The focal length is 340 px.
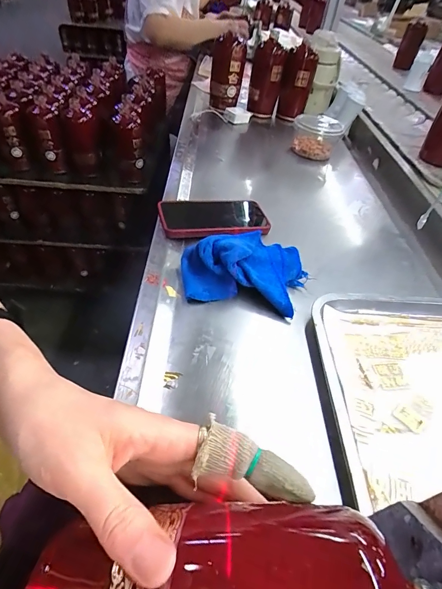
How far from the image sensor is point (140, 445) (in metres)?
0.18

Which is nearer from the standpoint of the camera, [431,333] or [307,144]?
[431,333]

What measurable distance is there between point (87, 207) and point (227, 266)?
2.691ft

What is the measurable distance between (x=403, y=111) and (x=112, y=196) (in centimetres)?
98.7

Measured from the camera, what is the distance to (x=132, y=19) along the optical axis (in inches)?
48.20

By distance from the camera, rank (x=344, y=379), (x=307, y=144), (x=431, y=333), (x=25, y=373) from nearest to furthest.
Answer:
1. (x=25, y=373)
2. (x=344, y=379)
3. (x=431, y=333)
4. (x=307, y=144)

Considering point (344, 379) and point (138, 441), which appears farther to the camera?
point (344, 379)

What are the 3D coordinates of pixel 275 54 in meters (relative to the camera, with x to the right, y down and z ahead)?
(0.136, -0.596, 0.838)

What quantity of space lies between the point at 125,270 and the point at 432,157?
93.9cm

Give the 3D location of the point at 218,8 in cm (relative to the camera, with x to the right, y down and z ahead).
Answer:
(-1.6, -180.6, 213.3)

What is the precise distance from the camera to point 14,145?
903mm

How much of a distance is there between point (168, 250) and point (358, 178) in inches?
21.31

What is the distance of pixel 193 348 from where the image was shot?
36.7 cm

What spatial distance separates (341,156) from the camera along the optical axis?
2.662ft

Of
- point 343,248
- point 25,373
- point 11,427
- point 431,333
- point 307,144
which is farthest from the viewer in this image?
point 343,248

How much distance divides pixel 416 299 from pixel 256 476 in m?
0.35

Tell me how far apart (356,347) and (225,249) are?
18.9 centimetres

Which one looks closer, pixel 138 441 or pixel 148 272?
pixel 138 441

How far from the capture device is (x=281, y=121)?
965mm

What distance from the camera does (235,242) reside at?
41.1 centimetres

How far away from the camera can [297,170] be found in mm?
812

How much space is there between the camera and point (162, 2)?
1.09m

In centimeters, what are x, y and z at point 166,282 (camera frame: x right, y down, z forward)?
(-6.8, -1.6, 42.3)
